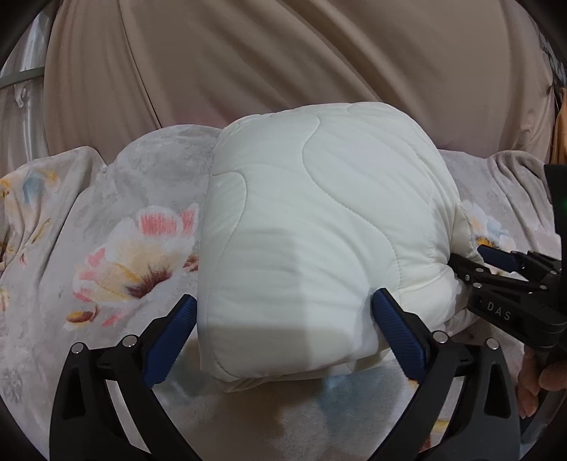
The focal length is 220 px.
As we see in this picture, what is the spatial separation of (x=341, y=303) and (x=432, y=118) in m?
0.53

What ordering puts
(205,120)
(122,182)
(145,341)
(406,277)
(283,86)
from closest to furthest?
(145,341), (406,277), (122,182), (283,86), (205,120)

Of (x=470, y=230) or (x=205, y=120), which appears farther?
(x=205, y=120)

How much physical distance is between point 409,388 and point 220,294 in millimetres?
142

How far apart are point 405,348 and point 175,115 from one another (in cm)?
54.3

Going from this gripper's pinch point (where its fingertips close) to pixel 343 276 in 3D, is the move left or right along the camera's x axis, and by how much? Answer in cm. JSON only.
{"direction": "right", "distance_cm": 3.1}

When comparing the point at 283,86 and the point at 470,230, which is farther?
the point at 283,86

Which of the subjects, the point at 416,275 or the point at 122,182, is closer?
the point at 416,275

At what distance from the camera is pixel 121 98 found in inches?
13.26

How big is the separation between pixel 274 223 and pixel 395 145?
12.4 centimetres

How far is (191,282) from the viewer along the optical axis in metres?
0.19

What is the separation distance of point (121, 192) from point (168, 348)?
34.1 centimetres

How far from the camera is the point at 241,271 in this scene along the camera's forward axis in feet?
0.35

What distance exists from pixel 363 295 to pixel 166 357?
0.10 m

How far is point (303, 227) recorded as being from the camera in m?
0.11

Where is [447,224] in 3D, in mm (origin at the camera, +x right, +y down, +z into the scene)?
(142, -6, 149)

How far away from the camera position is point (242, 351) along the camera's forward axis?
89mm

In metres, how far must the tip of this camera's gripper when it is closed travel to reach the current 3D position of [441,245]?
0.13

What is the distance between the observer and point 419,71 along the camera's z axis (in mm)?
296

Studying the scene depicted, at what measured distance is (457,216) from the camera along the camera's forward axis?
0.499 ft

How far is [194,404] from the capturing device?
0.10 meters

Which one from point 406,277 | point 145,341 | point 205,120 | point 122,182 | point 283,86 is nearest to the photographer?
point 145,341

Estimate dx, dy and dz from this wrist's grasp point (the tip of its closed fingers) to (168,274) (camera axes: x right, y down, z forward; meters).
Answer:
(-0.114, 0.008, 0.065)

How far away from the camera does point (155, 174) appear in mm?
320

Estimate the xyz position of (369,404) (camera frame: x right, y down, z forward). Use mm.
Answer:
(56, 111, 100)

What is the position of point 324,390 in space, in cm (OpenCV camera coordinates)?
(2.7, 10.2, 11.2)

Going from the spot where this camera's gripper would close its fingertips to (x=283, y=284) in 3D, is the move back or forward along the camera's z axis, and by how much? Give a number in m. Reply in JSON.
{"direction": "back", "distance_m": 0.030}
